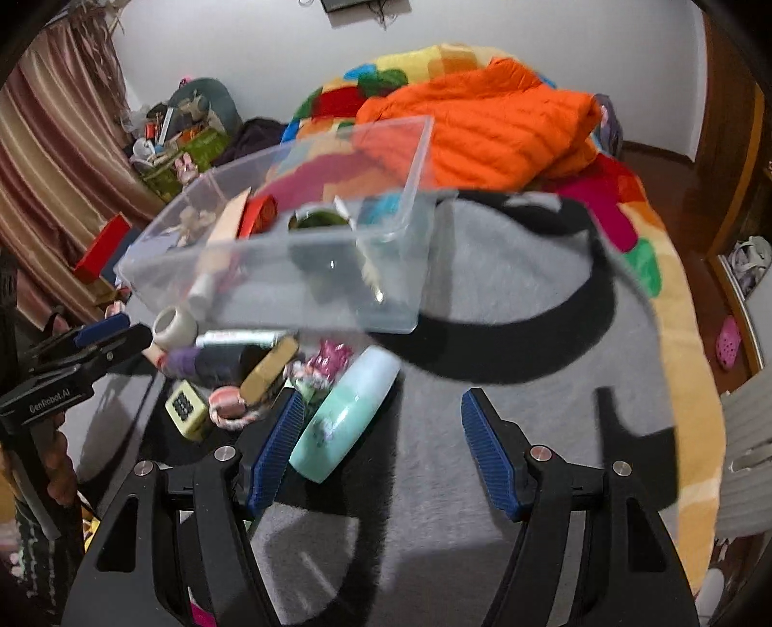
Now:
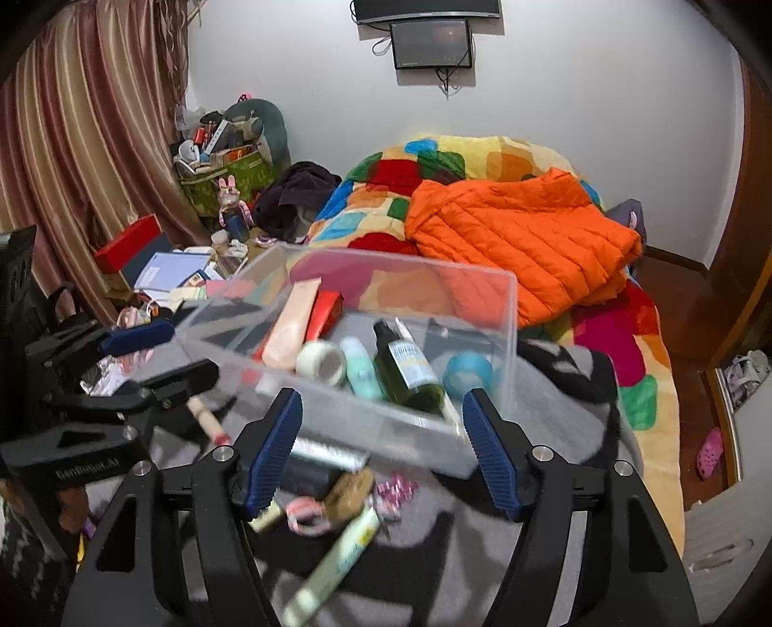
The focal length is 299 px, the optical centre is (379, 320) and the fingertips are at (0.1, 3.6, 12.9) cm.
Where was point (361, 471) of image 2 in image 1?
[279, 341]
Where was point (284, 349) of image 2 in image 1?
[218, 255]
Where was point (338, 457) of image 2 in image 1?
[260, 336]
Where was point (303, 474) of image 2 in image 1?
[217, 358]
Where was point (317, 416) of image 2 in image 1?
[244, 302]
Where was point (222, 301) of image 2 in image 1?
[158, 232]
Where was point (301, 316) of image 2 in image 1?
[233, 224]
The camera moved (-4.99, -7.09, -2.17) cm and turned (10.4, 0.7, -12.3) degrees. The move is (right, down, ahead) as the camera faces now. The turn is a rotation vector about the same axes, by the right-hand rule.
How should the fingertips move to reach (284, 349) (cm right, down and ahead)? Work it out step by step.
Same point in image 1: (218, 255)
Lens distortion: too large to triangulate
Depth by eye ≈ 25.6 cm
Right of the camera ≈ -8.5 cm
Down from the camera ≈ 2.6 cm
From the fingertips = (right, down, depth) − fingertips = (-8.5, 2.6, 25.6) − (0.1, 3.6, 12.9) = (-8.6, -1.0, 12.7) cm
Would the fingertips close on that exact spot? no
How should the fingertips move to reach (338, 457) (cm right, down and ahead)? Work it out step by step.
Same point in image 1: (260, 336)
Lens distortion: too large to triangulate
Depth by eye ≈ 19.0 cm
Right of the camera ≈ -2.8 cm
Down from the camera ≈ 9.5 cm
From the fingertips = (right, down, depth) − fingertips = (-2.8, 9.5, 19.0) − (0.1, 3.6, 12.9) = (-2.9, 5.9, 6.1) cm
Would the fingertips close on that exact spot? no
